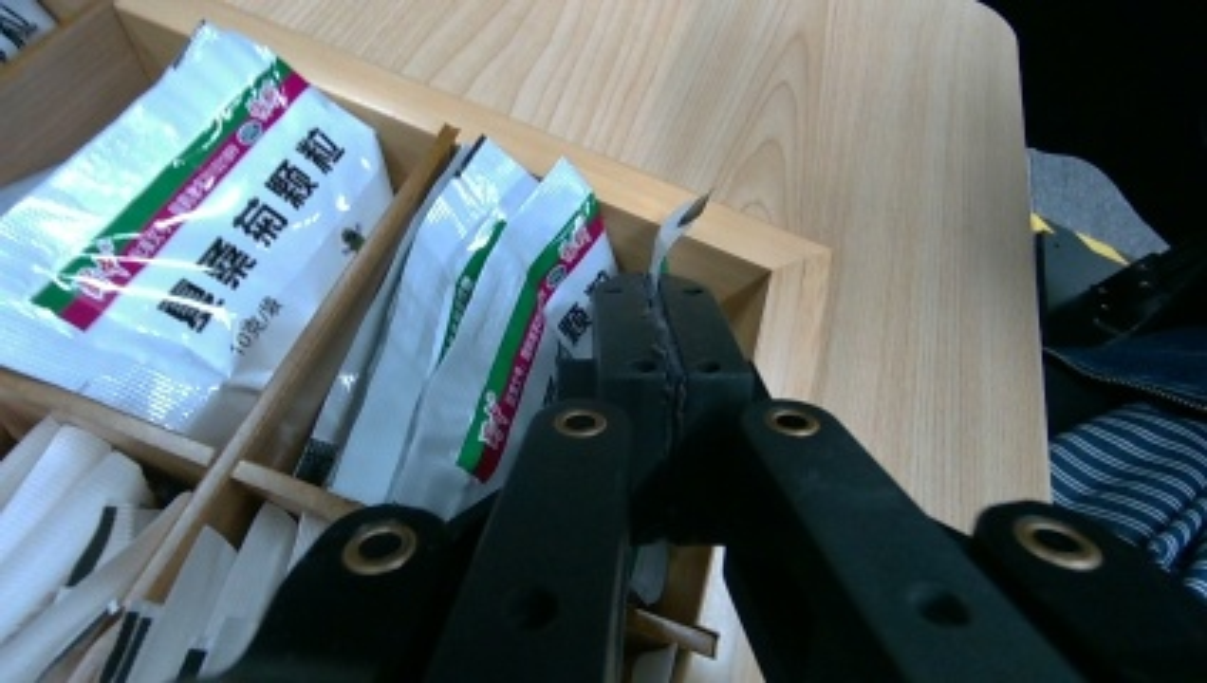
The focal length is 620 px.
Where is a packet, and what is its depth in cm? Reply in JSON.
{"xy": [183, 240], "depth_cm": 9.8}
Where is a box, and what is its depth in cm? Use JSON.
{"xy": [764, 268], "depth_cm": 11.9}
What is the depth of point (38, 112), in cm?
11.2
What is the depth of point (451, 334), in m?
0.10
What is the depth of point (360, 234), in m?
0.12
